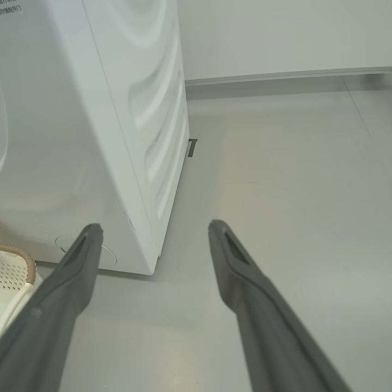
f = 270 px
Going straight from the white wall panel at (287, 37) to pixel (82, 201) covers 0.693 m.
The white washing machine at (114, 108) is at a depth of 0.277 m.
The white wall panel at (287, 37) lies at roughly 0.731 m from the camera.
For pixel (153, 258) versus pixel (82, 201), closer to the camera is pixel (82, 201).
